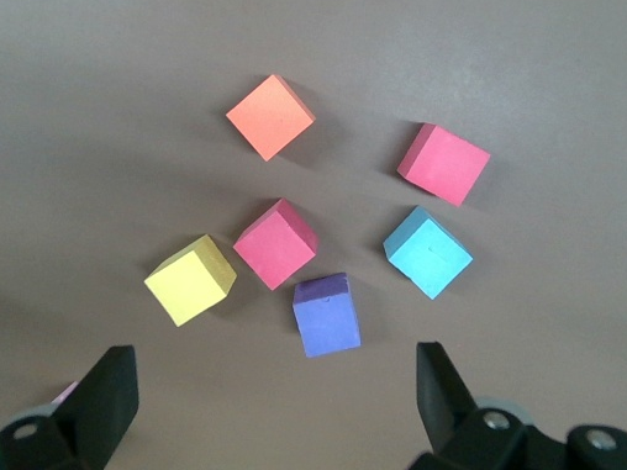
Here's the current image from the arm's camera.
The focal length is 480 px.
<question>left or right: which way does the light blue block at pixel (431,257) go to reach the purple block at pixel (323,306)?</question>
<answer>Left.</answer>
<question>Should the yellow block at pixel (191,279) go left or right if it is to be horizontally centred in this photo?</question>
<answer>Right.</answer>
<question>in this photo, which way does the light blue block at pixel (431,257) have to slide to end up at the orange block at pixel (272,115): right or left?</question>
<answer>Left.</answer>
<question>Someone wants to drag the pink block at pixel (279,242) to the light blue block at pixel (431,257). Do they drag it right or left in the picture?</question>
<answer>Right.</answer>
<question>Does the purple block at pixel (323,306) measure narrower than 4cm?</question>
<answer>No.</answer>
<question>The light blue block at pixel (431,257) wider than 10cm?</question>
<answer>No.</answer>
